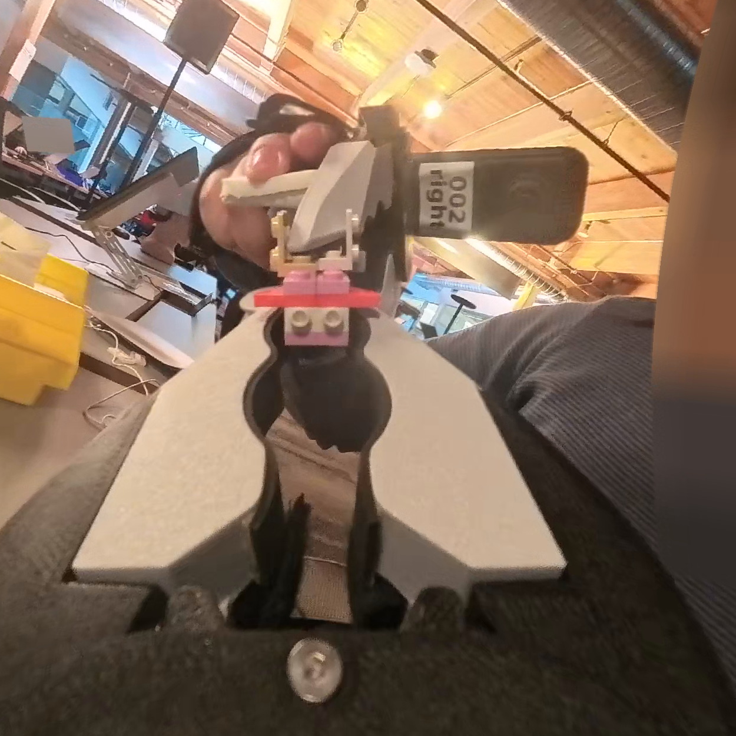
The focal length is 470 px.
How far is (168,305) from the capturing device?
1221 mm

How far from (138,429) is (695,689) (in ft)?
0.278

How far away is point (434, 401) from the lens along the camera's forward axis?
0.313ft

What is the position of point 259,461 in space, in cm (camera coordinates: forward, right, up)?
(7.9, -1.9, -1.5)

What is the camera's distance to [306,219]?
12.8 centimetres

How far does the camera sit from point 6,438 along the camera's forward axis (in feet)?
1.097

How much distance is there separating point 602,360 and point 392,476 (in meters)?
0.298

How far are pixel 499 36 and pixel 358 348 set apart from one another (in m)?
4.480

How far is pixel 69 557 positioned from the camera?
0.203 feet

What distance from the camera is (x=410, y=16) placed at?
3996 mm

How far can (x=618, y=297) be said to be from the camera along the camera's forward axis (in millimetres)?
382

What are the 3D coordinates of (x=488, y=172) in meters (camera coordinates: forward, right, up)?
(0.239, 0.058, 0.098)

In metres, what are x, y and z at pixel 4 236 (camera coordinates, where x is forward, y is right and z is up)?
(0.420, -0.355, 0.128)

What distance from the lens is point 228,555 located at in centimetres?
6.7

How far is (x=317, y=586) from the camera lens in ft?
1.685
